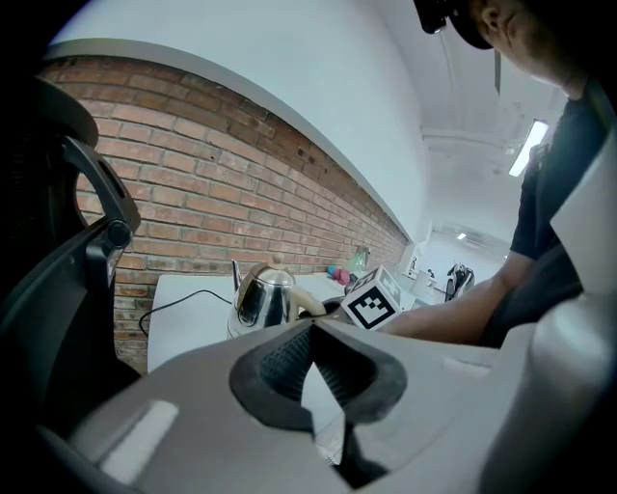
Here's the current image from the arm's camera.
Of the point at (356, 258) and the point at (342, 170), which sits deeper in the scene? point at (356, 258)
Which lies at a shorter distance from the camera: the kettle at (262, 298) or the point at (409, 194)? kettle at (262, 298)
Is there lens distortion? Yes, strong fisheye distortion with dark corners.
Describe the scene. A wide-angle view shows a white table beside a brick wall, with a shiny metal kettle and a cube bearing a black-and-white marker. A person in a dark top and cap is on the right, with an arm reaching toward the table. A black chair is on the left, and the gripper fills the foreground.
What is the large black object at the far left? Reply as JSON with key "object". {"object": "office chair"}
